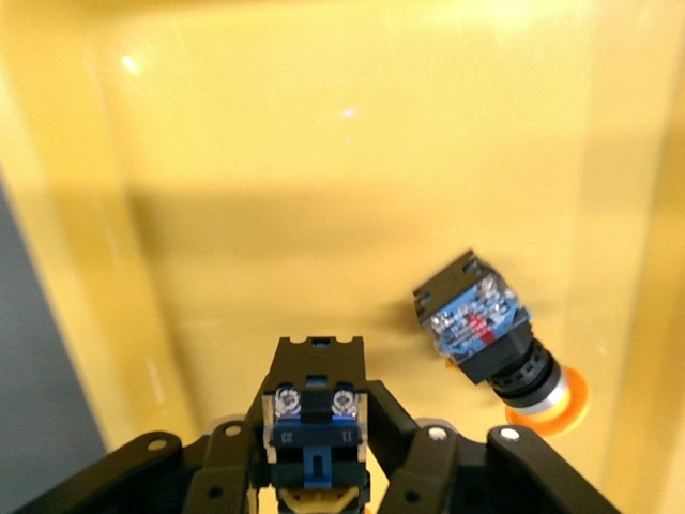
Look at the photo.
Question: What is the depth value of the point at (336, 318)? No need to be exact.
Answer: 20 centimetres

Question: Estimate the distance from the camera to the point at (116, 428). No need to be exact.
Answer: 18 centimetres

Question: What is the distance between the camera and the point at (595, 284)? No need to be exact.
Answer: 19 centimetres

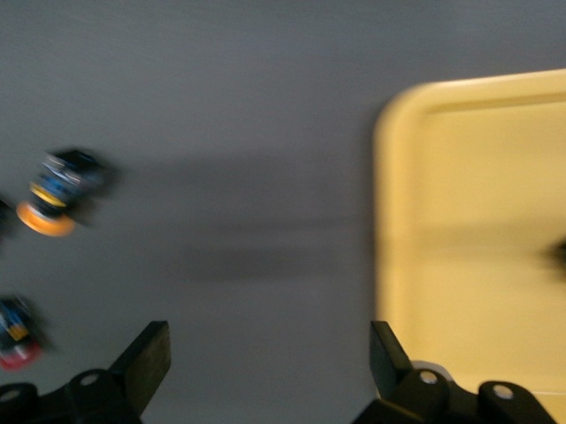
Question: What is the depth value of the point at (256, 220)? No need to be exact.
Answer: 31 centimetres

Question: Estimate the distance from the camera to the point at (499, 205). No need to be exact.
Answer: 28 centimetres

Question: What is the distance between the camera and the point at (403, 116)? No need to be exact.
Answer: 24 centimetres

